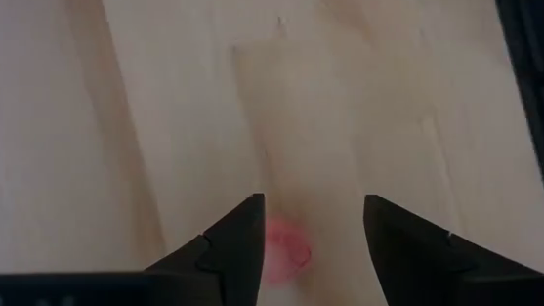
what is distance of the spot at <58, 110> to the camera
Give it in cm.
13.3 centimetres
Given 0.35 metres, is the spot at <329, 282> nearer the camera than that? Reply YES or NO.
YES
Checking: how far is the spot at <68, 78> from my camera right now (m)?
0.134 metres
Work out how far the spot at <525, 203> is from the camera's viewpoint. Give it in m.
0.164 metres
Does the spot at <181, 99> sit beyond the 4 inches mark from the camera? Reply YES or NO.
YES
